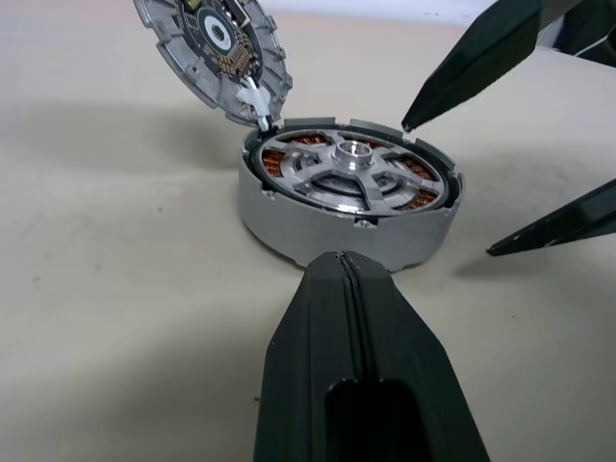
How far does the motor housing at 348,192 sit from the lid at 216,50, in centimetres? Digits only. 8.8
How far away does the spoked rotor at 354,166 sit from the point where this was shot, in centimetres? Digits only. 15.3
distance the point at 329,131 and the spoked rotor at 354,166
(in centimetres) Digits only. 4.1
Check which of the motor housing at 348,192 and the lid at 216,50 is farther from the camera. lid
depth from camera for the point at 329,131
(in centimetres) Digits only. 18.6
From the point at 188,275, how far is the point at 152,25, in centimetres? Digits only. 8.9
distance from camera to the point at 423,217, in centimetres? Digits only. 13.4
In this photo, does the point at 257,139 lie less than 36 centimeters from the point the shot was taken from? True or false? true
